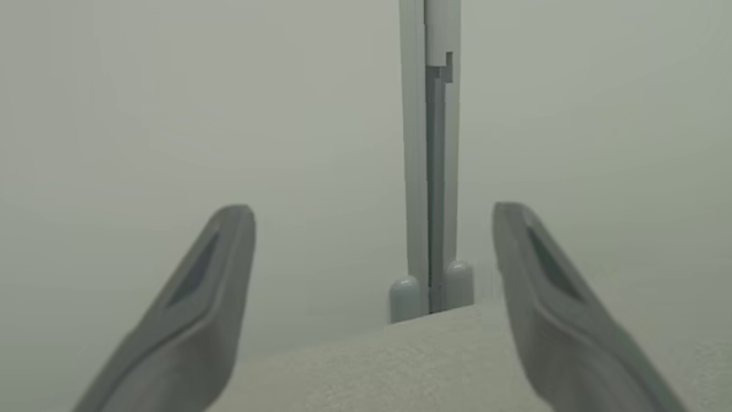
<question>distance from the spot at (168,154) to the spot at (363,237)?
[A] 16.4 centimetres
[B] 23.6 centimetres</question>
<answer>[B]</answer>
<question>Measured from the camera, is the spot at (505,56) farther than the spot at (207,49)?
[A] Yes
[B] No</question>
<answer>[A]</answer>
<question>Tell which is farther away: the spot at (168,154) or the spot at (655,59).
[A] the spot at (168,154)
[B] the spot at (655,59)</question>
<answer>[B]</answer>
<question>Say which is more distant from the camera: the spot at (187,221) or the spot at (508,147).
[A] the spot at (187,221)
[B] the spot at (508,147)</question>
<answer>[B]</answer>
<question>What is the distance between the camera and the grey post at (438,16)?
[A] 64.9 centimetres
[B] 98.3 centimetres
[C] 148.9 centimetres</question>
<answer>[A]</answer>
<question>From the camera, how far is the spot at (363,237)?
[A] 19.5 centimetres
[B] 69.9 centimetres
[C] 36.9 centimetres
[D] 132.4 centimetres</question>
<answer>[B]</answer>
